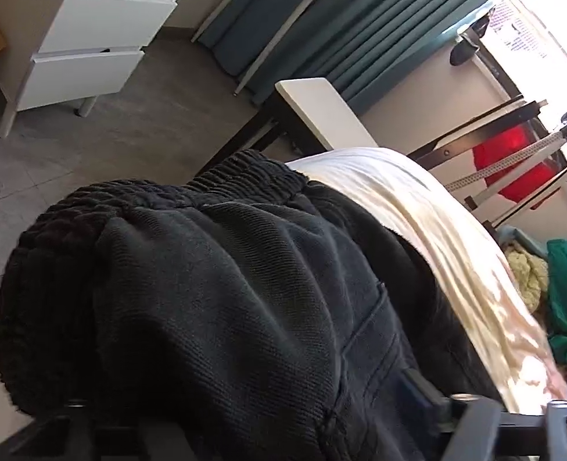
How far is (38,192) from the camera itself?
3.081ft

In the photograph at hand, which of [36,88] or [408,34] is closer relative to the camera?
[36,88]

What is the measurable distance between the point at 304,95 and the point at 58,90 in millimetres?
679

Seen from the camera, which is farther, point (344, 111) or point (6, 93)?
point (344, 111)

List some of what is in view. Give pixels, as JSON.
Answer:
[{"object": "black trousers", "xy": [257, 288]}]

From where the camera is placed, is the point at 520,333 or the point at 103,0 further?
the point at 103,0

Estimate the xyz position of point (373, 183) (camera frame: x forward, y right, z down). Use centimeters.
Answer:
(55.9, 11.7, -6.3)

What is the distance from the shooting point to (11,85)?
849 mm

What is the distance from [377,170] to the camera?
1.970 ft

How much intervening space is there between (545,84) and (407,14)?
0.710 metres

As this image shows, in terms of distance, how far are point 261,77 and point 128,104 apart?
71.9 centimetres

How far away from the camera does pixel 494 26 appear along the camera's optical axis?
1.665 m

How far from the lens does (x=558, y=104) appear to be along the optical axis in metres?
1.621

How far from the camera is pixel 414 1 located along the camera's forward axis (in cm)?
152.3

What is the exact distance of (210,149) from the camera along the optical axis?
1522mm

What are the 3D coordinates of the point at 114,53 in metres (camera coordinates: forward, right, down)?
(0.991, -0.436, -0.460)

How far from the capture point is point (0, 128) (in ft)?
3.024

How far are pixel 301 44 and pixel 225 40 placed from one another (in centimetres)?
37.2
